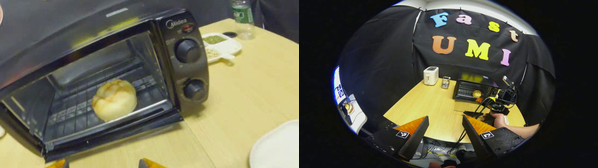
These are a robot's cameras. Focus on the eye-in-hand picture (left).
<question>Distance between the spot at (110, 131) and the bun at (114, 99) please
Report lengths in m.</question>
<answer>0.067 metres</answer>
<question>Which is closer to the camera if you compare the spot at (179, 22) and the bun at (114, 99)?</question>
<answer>the spot at (179, 22)</answer>
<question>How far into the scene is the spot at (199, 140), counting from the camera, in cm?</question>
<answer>27.1 centimetres</answer>
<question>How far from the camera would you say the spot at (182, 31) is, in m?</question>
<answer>0.238 metres</answer>
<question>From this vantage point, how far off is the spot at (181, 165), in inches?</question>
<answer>9.4 inches</answer>
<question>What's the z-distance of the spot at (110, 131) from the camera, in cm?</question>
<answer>30.1 centimetres</answer>
